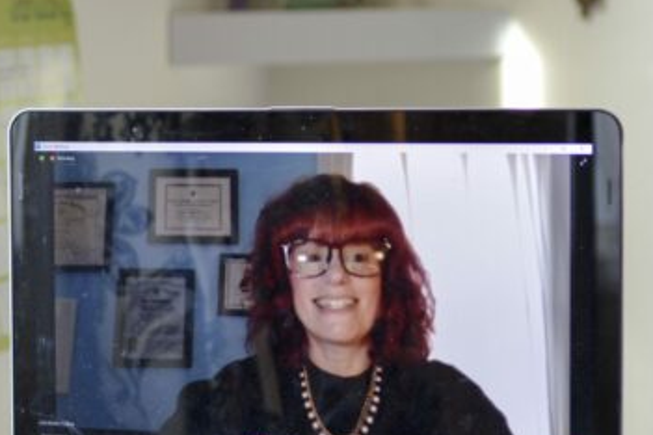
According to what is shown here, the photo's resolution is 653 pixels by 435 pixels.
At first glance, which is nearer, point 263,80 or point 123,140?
point 123,140

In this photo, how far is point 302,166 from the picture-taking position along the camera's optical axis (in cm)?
130

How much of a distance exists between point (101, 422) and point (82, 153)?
0.65ft

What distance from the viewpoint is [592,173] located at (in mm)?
1238

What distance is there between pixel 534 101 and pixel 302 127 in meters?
1.46

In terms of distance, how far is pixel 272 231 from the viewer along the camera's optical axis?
51.5 inches

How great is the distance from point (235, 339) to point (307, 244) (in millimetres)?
88

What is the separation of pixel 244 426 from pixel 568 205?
0.28m

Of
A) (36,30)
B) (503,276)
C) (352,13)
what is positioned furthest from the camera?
(352,13)

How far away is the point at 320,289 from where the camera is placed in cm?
129

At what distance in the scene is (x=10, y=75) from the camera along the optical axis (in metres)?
2.07

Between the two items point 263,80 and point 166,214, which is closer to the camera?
point 166,214

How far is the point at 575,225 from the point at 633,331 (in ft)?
4.97

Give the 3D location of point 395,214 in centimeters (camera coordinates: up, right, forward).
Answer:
(0, 5, 128)

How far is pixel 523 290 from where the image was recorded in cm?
125

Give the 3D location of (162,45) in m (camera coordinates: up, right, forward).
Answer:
(0.23, -0.22, 2.51)

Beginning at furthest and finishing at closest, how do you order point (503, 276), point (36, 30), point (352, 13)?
point (352, 13) > point (36, 30) > point (503, 276)

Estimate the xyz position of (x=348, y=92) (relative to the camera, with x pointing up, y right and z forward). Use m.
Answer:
(0.19, 0.03, 2.84)

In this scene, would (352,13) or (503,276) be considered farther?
(352,13)

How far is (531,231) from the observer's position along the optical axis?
4.11ft

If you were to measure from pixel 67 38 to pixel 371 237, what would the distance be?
1009mm

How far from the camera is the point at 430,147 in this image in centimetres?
127

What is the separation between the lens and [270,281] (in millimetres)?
1309
